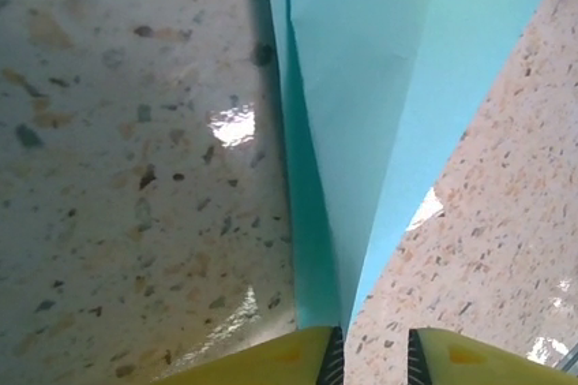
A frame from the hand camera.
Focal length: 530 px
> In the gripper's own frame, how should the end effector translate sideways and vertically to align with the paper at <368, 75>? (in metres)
left 0.002, then up 0.044
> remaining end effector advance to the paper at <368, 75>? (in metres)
0.020
